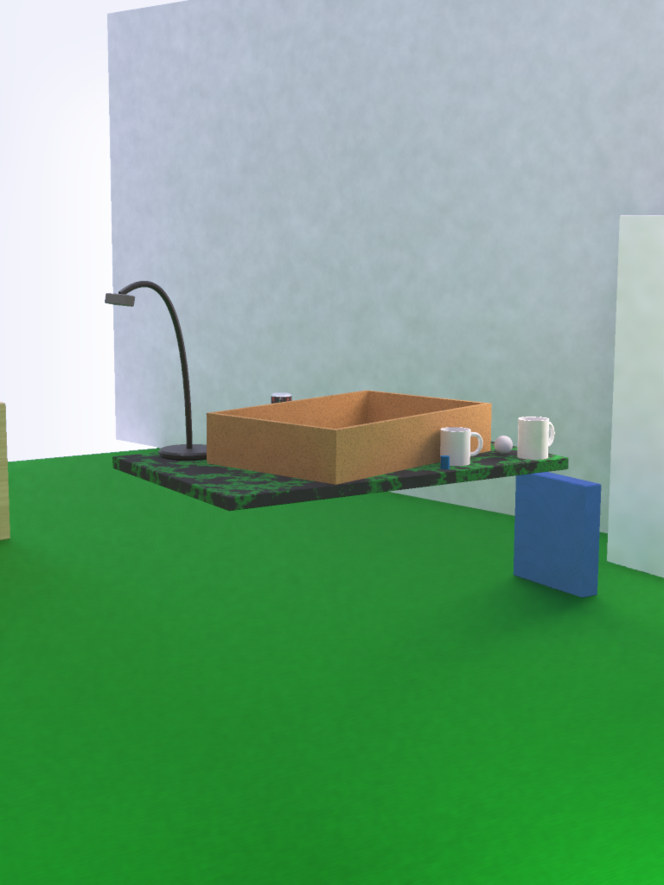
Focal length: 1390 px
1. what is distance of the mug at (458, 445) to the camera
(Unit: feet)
10.7 feet.
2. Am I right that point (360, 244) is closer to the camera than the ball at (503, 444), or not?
No.
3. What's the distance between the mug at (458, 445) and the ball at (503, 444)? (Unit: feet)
0.6 feet.
